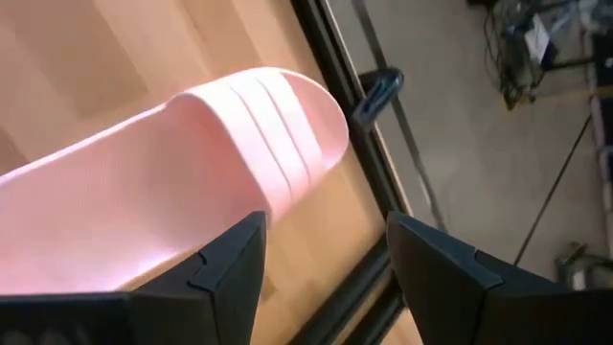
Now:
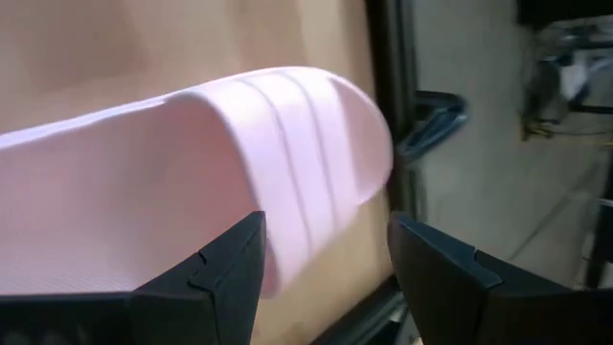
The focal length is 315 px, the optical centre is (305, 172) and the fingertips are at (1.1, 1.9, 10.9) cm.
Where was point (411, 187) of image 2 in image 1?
[375, 146]
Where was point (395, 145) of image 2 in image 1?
[349, 116]
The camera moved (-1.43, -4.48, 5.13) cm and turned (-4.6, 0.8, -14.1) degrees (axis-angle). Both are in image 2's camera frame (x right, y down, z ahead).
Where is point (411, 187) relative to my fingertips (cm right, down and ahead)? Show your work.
Same point in image 1: (375, 146)
Lens distortion: small
Corrected for the turn = (375, 146) rotated by (4.6, -0.8, 14.1) degrees = (378, 138)
Shift in y = 138 - 187 = -49 px
Pixels from centre = 138 - 172 = -34 px
Depth = (focal length * move down - pixels from centre * move ahead) / shift = (315 * (-4.48) - (-34) * 5.13) / (-49) = (-1411.2 - (-174.42)) / (-49) = -1236.78 / (-49) = 25.2 cm
Right of the camera = (x - centre x) * depth / focal length = (411 - 305) * 25.2 / 315 = 8.5 cm
Down from the camera = (y - centre y) * depth / focal length = (187 - 172) * 25.2 / 315 = 1.2 cm
Offset = (right, down, depth) - fingertips = (8.5, 1.2, 25.2) - (1.1, 1.9, 10.9) = (7.4, -0.7, 14.3) cm
Between the fingers? no
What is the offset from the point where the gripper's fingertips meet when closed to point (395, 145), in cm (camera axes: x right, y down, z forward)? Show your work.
Same point in image 1: (349, 116)
Lens distortion: small
Corrected for the turn = (349, 116) rotated by (4.6, -0.8, 14.1) degrees = (361, 102)
Shift in y = 102 - 145 = -43 px
Pixels from centre = 102 - 172 = -70 px
Depth = (focal length * move down - pixels from centre * move ahead) / shift = (315 * (-4.48) - (-70) * 5.13) / (-43) = (-1411.2 - (-359.1)) / (-43) = -1052.1 / (-43) = 24.5 cm
Right of the camera = (x - centre x) * depth / focal length = (395 - 305) * 24.5 / 315 = 7.0 cm
Down from the camera = (y - centre y) * depth / focal length = (145 - 172) * 24.5 / 315 = -2.1 cm
Offset = (right, down, depth) - fingertips = (7.0, -2.1, 24.5) - (1.1, 1.9, 10.9) = (5.9, -4.0, 13.6) cm
Between the fingers? no
